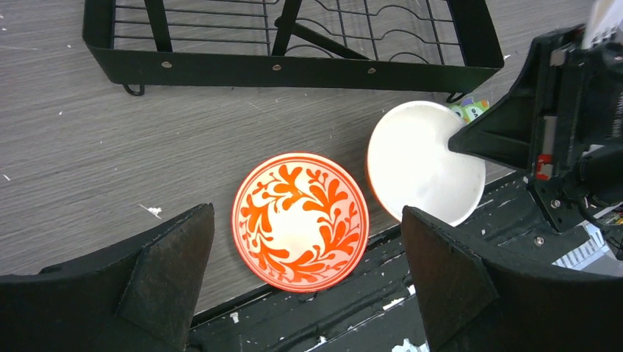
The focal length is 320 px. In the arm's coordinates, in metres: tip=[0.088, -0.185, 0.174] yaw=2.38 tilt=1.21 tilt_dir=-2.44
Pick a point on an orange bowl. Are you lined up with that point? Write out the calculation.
Orange bowl: pixel (299, 214)
Going straight down, the gripper lands at: (264, 247)
Gap right in the picture ≈ 0.033 m
Gap up in the picture ≈ 0.033 m
Picture right, in the arm's axes = (cos(yaw), sin(yaw)) = (cos(2.38), sin(2.38)) = (-0.724, 0.690)
Picture up, in the arm's axes = (-sin(yaw), cos(yaw)) = (-0.690, -0.724)
Move = gap right × picture right + gap up × picture up = 0.033 × (-0.724, 0.690) + 0.033 × (-0.690, -0.724) = (-0.047, -0.001) m
Goal = tip + move = (0.088, -0.185) + (-0.047, -0.001) = (0.041, -0.186) m
Length of the move = √((-0.047)² + (-0.001)²) = 0.047 m
Lined up (within 0.02 m)? 0.047 ≥ 0.02, so no
